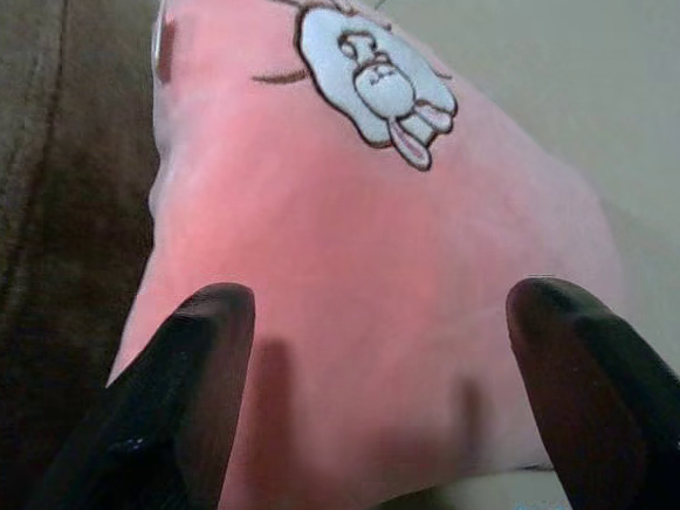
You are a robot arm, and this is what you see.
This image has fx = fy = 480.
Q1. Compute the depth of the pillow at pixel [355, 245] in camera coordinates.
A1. I'd estimate 15.0 cm.

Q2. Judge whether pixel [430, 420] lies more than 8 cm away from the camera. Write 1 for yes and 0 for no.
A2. 1

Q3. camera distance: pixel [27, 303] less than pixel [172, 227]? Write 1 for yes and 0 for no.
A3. 0

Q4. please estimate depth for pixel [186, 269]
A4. 13.7 cm from the camera.

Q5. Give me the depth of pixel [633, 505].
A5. That's 6.4 cm.

